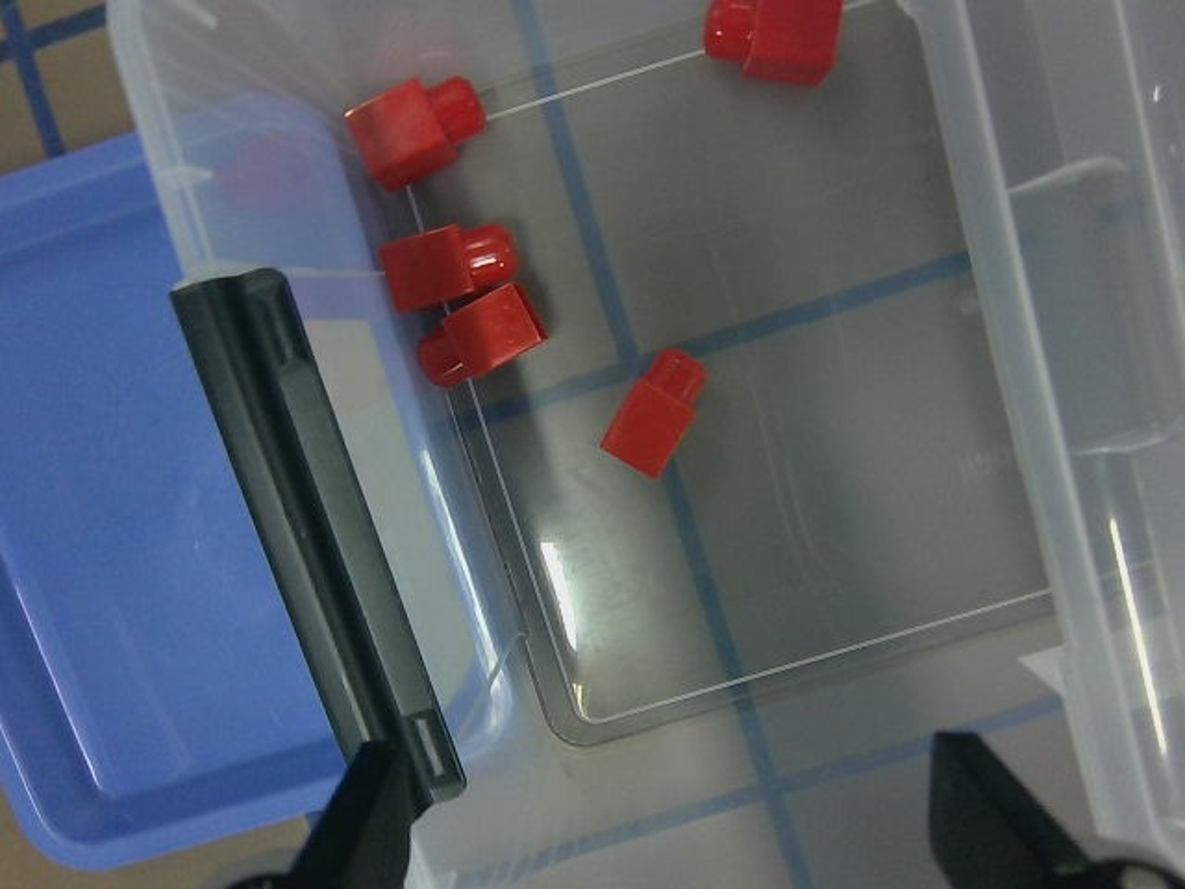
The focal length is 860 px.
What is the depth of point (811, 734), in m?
0.451
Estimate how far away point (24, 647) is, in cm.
44.6
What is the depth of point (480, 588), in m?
0.411
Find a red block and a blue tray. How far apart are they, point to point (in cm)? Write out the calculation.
Red block: pixel (656, 415), depth: about 38.9 cm
Blue tray: pixel (162, 717), depth: about 45.5 cm
Difference across the image: about 30.2 cm
Depth difference = 45.5 - 38.9 = 6.6 cm
Total distance = sqrt(difference across the image^2 + depth difference^2) = sqrt(30.2^2 + 6.6^2) = 30.9 cm
